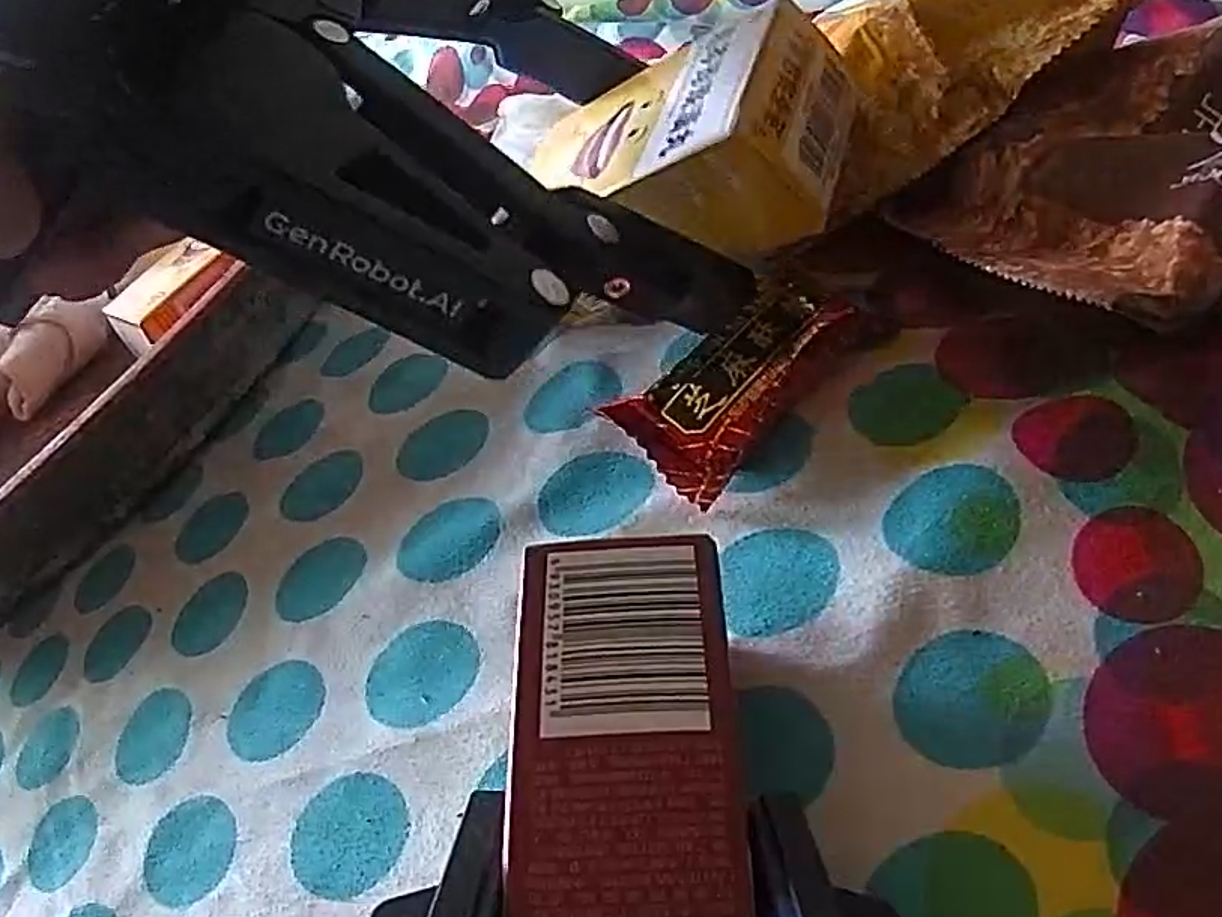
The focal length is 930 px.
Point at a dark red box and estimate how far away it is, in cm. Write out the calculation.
Pixel: (623, 752)
Edges: (509, 780), (742, 767)
Apparent span = sqrt((742 - 509)^2 + (780 - 767)^2) = 233 px
Real span: about 2.8 cm
Distance from the camera = focal length * real span / apparent span = 930 * 2.8 / 233 = 11.2 cm
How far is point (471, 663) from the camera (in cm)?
17.2
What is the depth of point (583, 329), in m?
0.231
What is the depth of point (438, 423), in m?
0.226
